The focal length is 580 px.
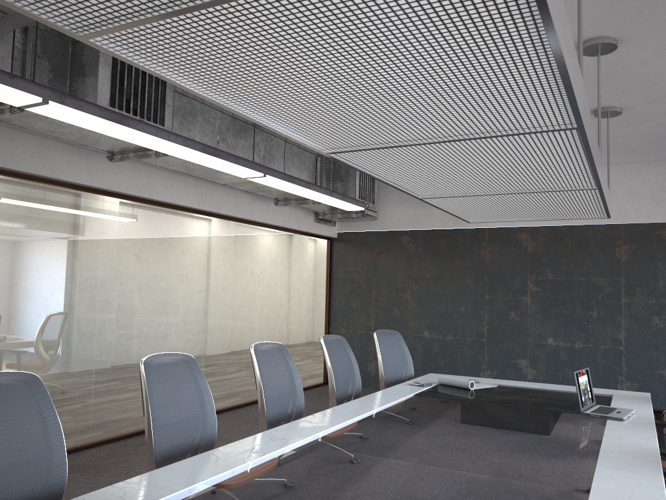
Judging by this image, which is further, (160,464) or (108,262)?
(108,262)

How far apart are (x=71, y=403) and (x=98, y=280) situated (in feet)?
3.75

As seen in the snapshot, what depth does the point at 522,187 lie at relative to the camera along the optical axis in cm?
422

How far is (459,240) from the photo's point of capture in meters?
8.74

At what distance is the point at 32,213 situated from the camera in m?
4.93

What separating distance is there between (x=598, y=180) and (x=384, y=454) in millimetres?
2323

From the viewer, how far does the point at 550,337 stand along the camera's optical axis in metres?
8.03

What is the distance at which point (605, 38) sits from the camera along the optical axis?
159 inches

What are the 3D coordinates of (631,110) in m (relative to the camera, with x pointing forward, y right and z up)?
(5.59, 2.89, 1.35)

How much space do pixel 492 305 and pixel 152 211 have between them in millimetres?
4982

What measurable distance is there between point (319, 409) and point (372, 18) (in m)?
6.41

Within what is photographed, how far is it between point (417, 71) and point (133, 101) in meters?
2.76

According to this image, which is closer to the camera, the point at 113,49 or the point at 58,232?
the point at 113,49

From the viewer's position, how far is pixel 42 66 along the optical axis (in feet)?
12.6

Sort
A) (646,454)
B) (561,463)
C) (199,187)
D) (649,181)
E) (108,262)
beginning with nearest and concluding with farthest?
(561,463) → (646,454) → (108,262) → (199,187) → (649,181)

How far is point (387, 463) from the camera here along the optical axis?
2607mm

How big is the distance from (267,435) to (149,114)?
254cm

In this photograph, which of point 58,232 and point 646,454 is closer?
point 646,454

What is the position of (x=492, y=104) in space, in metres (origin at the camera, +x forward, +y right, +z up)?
(2.42, 0.67, 0.61)

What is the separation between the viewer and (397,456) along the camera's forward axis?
273 centimetres

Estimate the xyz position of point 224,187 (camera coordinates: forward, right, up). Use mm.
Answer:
(7060, -1325, 760)

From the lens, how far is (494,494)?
2.24 metres

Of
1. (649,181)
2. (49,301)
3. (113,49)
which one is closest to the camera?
(113,49)
